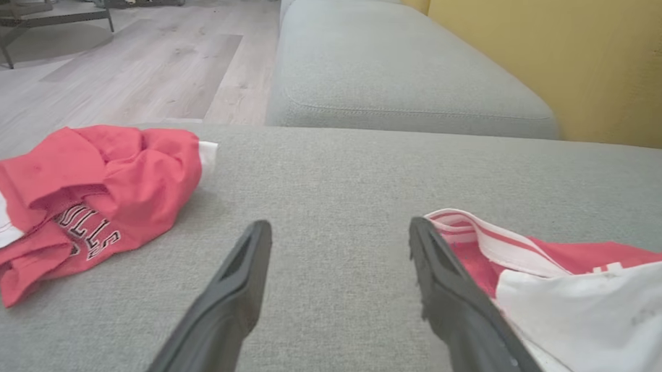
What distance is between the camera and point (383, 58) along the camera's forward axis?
750 millimetres

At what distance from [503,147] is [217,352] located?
448 mm

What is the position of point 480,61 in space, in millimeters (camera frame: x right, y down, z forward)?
(354, -297, 837)

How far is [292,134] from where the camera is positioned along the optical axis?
17.11 inches

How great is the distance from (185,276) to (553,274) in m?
0.236

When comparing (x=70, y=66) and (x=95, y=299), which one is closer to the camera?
(x=95, y=299)

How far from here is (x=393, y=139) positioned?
1.450 feet

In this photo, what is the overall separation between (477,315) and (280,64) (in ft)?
2.651

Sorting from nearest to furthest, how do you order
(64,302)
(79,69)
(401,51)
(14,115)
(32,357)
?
1. (32,357)
2. (64,302)
3. (401,51)
4. (14,115)
5. (79,69)

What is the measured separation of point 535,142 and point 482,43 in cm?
71.8

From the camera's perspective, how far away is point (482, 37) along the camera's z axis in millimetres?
1054

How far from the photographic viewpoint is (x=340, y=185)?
1.109 feet

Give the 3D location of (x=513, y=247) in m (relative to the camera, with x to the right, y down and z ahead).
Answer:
(0.114, 0.039, 0.216)

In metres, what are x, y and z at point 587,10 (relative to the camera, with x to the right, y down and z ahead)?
(0.501, -0.344, 0.672)

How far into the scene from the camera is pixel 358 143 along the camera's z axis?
422mm

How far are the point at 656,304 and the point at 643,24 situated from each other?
0.617 metres

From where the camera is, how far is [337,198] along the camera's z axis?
1.049 feet

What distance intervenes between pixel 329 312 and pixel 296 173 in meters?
0.163

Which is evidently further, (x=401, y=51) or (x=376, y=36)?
(x=376, y=36)

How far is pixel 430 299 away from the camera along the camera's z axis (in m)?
0.083

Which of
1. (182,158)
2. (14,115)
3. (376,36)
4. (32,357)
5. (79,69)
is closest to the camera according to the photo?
(32,357)

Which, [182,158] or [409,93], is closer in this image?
[182,158]

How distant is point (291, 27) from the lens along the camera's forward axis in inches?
41.16
